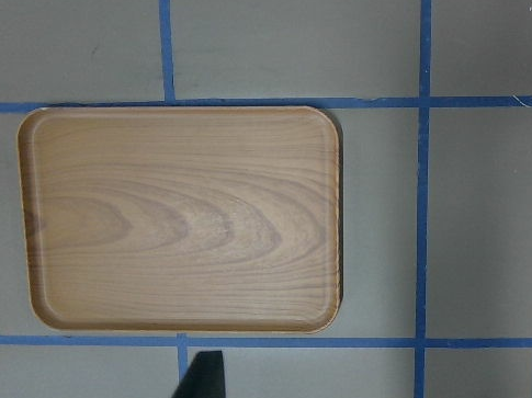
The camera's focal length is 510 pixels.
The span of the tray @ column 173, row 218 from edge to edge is 31.1 centimeters.
